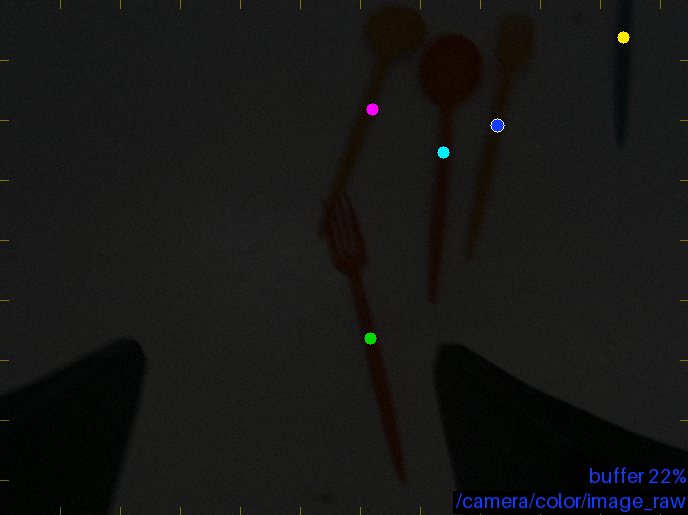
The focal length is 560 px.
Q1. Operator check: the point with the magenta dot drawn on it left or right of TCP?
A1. right

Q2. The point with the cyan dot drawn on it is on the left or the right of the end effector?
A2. right

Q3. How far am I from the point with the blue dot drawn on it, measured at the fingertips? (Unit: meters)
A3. 0.275

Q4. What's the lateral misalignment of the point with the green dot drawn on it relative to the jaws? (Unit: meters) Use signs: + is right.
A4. +0.042

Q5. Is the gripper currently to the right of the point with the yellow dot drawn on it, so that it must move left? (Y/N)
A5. N.

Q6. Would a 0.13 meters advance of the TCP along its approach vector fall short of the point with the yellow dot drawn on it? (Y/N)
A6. Y.

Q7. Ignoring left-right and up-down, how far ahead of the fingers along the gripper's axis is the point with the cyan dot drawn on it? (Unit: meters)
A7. 0.216

